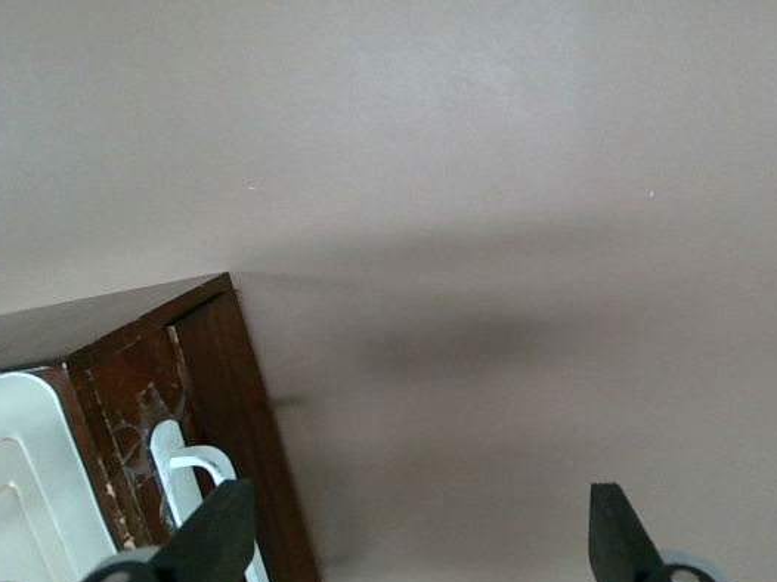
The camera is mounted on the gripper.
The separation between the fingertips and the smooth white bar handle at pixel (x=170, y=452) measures 26.1 cm.
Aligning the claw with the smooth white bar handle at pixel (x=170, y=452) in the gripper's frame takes 16.7 cm left and 8.6 cm down.
